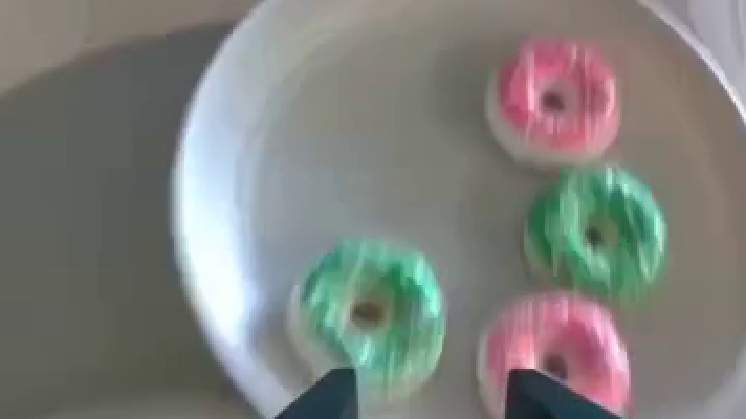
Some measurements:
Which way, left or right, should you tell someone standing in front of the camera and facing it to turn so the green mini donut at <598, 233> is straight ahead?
left

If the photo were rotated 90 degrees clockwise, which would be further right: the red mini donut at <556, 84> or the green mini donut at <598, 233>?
the red mini donut

